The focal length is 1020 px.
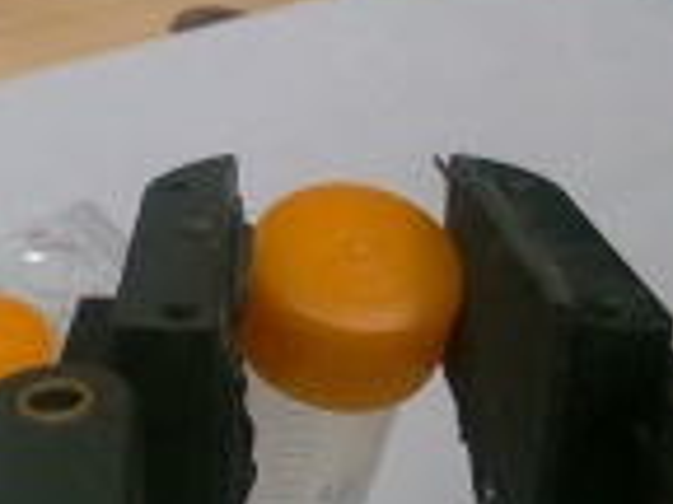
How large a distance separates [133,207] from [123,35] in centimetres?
14.7

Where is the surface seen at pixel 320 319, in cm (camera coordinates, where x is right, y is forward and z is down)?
(-0.2, 9.7, 0.6)

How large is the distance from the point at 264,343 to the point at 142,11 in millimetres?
423

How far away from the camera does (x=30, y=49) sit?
1.478 ft

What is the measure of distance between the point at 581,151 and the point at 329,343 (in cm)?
36.9

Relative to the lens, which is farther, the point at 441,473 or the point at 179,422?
the point at 441,473

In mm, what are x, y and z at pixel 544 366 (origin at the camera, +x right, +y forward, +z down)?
(16, 81, 9)

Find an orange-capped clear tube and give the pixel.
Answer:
(352, 296)

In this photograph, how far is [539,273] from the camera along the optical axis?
8.5 cm

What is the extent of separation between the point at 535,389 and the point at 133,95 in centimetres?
34.7

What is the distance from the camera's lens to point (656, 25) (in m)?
0.548

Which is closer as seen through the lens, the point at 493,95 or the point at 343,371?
the point at 343,371

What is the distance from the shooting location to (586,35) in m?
0.524

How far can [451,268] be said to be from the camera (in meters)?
0.106

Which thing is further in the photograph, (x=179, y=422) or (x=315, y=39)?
(x=315, y=39)

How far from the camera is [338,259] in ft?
0.335

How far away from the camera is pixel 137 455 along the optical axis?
6.9cm

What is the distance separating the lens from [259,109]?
1.377 ft
